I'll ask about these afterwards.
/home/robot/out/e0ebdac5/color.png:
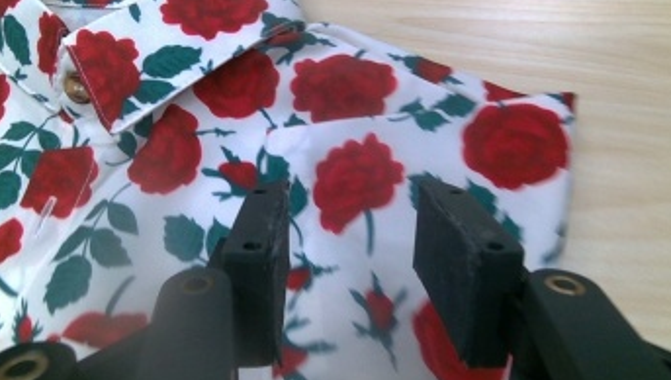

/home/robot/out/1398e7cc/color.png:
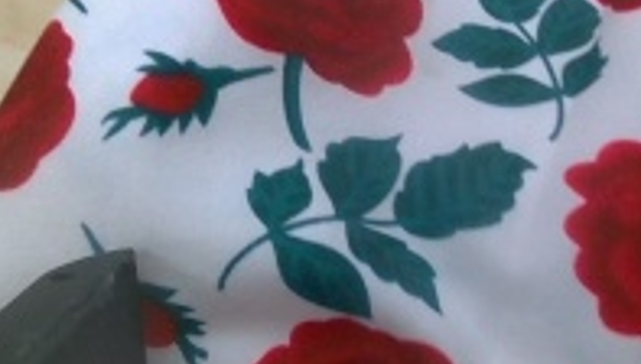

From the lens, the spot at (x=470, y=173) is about 100 millimetres away.
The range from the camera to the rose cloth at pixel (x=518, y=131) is 102 millimetres.
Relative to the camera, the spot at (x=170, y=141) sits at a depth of 101 millimetres.
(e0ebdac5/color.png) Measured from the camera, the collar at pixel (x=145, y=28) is 156 millimetres away.
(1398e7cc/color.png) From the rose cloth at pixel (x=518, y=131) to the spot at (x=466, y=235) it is 18 millimetres.
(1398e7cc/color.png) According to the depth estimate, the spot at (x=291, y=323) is 94 millimetres from the camera.
